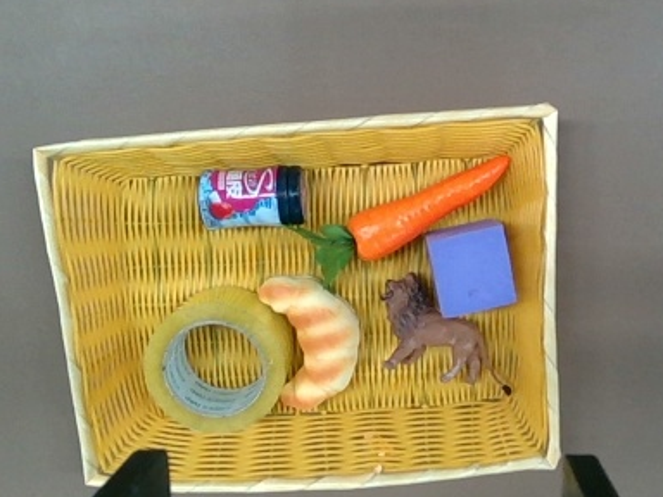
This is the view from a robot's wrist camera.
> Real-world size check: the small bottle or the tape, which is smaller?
small bottle
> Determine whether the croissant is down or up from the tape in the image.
up
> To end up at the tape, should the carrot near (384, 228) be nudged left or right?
left
